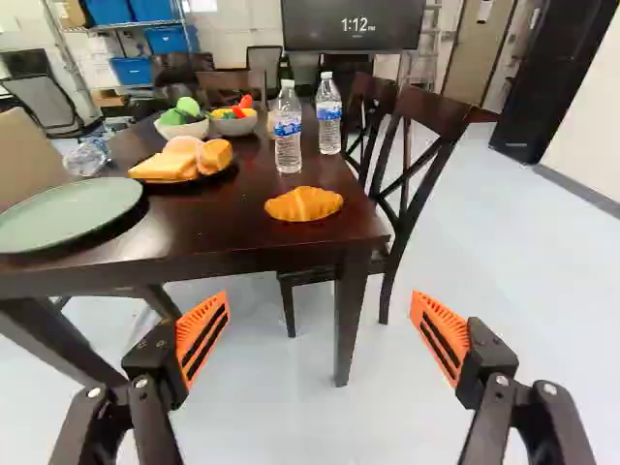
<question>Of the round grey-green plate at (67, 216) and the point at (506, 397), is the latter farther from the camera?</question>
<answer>Nope</answer>
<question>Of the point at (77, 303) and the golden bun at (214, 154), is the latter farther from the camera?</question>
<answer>Nope</answer>
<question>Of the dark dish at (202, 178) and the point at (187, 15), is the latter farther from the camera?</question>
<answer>Yep</answer>
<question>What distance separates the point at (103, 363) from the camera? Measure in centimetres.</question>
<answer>56.0 cm</answer>
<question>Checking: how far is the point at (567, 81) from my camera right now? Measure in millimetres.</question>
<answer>1981 mm</answer>
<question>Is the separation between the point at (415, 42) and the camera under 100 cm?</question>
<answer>Nope</answer>
